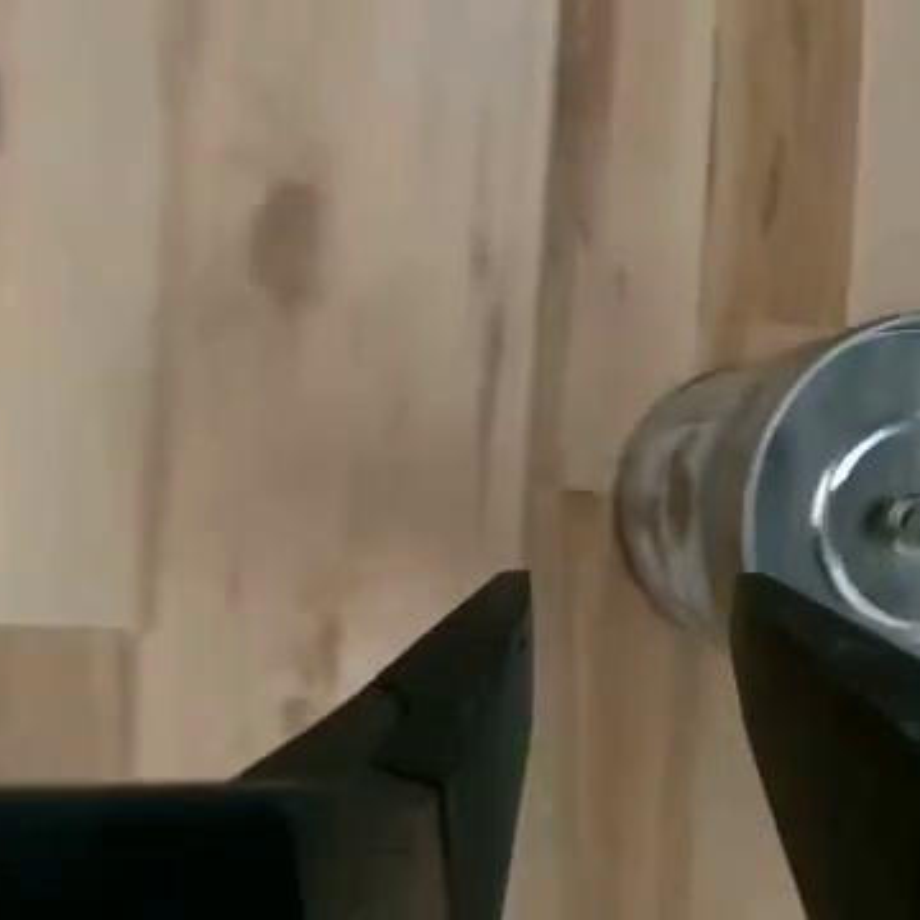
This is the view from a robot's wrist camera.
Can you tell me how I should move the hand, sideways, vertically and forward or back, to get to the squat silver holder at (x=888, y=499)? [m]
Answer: 0.044 meters to the right / 0.001 meters up / 0.033 meters forward
